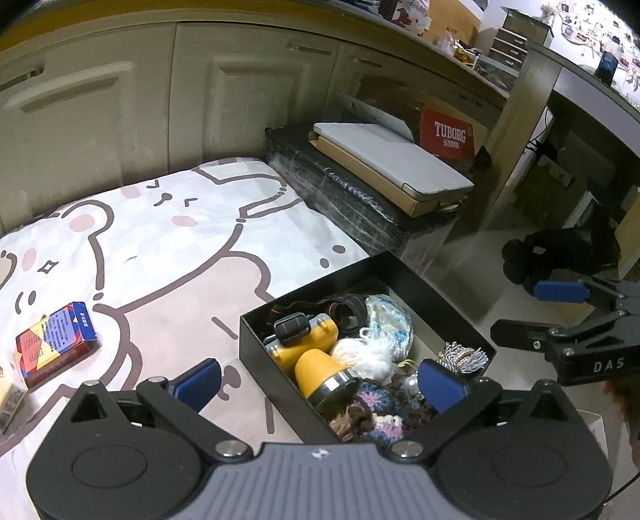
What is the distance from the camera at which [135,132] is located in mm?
372

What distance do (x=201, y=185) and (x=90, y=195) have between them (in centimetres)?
21.1

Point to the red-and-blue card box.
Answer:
(55, 340)

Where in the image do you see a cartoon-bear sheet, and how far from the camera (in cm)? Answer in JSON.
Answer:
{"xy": [168, 239], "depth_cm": 35.9}

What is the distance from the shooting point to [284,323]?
243 millimetres

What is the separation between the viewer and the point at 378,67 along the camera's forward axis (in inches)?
21.78

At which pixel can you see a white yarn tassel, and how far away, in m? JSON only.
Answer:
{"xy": [368, 352], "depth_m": 0.257}

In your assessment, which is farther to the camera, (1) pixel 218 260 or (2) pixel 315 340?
(1) pixel 218 260

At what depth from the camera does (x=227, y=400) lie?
0.249m

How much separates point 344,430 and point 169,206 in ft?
1.297

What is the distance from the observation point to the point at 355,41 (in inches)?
18.25

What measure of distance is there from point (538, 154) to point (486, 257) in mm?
890

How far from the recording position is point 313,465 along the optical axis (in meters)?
0.057

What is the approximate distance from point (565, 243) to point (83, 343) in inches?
43.74

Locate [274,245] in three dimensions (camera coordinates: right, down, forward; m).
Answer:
(-0.061, -0.067, 0.401)

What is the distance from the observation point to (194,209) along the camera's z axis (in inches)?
16.30

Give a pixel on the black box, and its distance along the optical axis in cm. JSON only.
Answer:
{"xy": [256, 340], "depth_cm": 22.4}

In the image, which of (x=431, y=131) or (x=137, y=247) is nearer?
(x=137, y=247)

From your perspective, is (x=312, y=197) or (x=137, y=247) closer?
(x=137, y=247)

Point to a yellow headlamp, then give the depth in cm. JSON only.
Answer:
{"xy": [315, 360], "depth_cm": 24.5}

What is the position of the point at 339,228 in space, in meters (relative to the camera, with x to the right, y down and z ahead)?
(0.033, -0.105, 0.466)

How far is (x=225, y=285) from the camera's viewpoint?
0.335m
